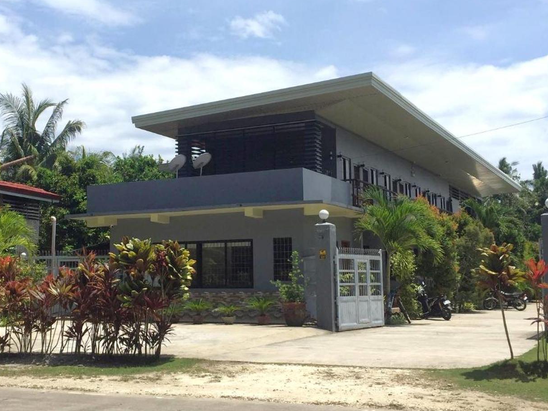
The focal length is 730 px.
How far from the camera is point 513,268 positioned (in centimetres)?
1152

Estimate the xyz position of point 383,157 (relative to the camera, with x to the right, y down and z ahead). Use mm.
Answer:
(4449, -1940, 29888)

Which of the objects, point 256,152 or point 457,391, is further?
point 256,152

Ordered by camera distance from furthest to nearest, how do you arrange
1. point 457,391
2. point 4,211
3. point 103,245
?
point 103,245
point 4,211
point 457,391

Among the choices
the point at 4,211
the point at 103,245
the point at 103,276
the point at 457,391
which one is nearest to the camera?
the point at 457,391

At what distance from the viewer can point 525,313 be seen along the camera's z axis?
27.6 meters

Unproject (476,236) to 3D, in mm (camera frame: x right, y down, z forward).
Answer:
(7746, 1162, 28543)

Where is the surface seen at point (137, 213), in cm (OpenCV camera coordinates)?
(-439, 25, 2317)

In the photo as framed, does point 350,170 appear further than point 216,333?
Yes

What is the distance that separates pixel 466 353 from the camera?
13608 millimetres

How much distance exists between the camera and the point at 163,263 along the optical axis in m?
12.5

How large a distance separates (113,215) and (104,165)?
1852 centimetres

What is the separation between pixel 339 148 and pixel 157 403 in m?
17.5

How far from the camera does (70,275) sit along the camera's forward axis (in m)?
13.3

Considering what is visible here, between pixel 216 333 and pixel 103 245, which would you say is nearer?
pixel 216 333

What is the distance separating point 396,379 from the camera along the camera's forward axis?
1082 cm

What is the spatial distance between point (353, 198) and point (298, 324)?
653 centimetres

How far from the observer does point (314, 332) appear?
17.8m

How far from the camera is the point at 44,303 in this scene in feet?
44.4

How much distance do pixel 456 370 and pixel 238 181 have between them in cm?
1168

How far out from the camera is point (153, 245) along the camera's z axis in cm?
1289

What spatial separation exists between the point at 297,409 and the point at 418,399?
1.61 meters

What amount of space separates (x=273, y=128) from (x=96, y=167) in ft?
58.9
